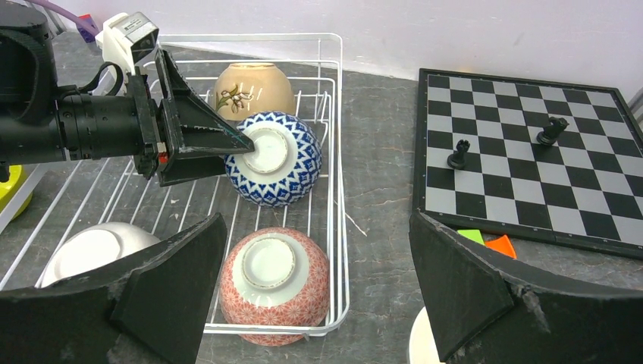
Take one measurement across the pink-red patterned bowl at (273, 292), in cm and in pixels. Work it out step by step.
True size ≈ 8.8 cm
Edges: (274, 227), (274, 324)
Apparent size = 324 − 227 = 97 px
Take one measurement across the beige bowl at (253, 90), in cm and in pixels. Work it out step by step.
True size ≈ 9.7 cm
Edges: (214, 95), (290, 85)
Apparent size = √((290 − 214)² + (95 − 85)²) = 77 px
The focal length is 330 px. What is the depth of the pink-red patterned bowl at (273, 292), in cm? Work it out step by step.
Distance = focal length × true size / apparent size = 330 × 8.8 / 97 = 29.9 cm
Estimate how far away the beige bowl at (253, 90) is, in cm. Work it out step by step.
Distance = focal length × true size / apparent size = 330 × 9.7 / 77 = 41.6 cm
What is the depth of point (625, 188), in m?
0.405
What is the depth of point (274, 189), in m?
0.354
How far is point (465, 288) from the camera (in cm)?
9.2
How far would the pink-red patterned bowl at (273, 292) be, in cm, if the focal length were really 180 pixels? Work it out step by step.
Distance = focal length × true size / apparent size = 180 × 8.8 / 97 = 16.3 cm
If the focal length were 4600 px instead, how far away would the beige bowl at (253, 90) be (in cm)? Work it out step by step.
Distance = focal length × true size / apparent size = 4600 × 9.7 / 77 = 579.5 cm
